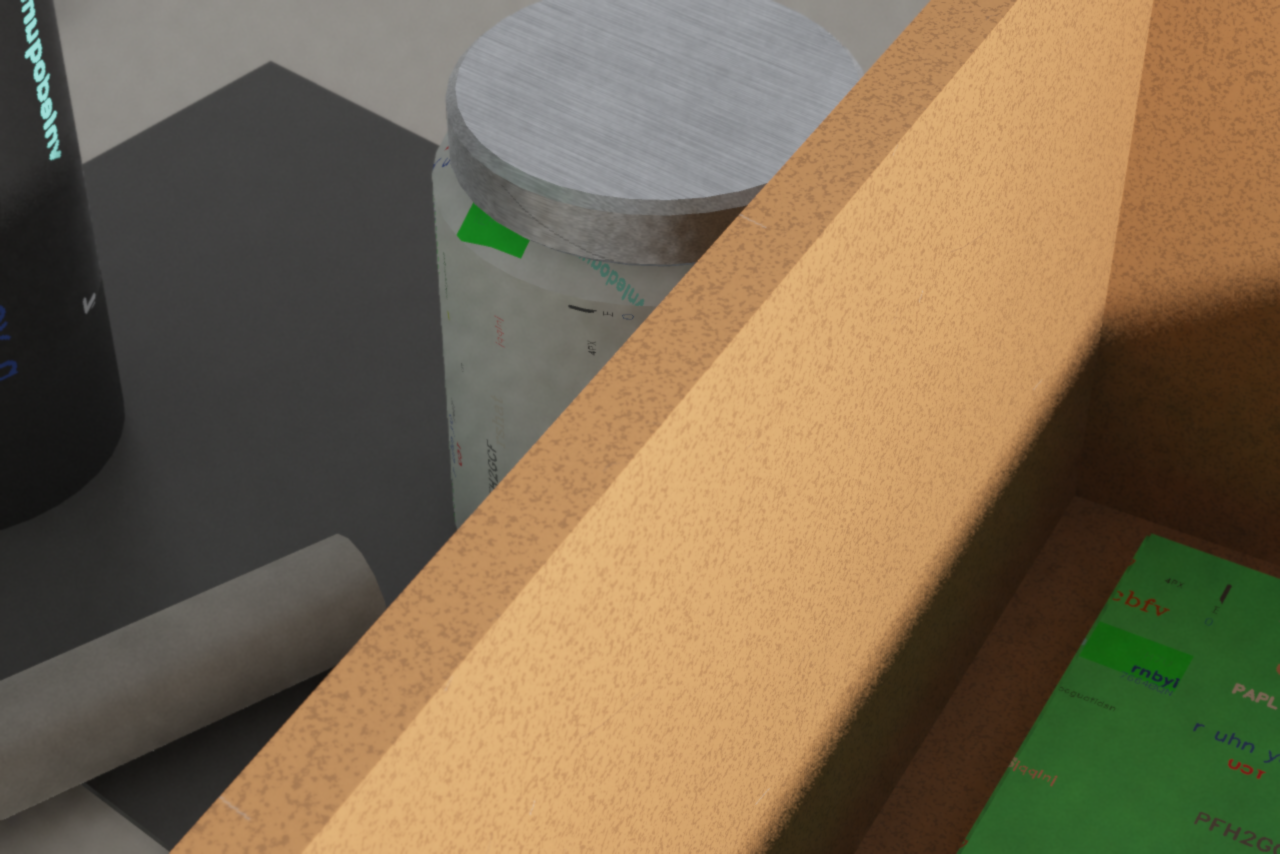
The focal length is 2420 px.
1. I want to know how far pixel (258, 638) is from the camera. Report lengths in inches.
18.9 in.
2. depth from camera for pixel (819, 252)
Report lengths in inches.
13.2 in.
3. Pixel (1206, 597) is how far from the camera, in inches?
19.7 in.
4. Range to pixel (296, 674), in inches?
19.2 in.
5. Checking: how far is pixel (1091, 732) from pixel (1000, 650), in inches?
1.5 in.
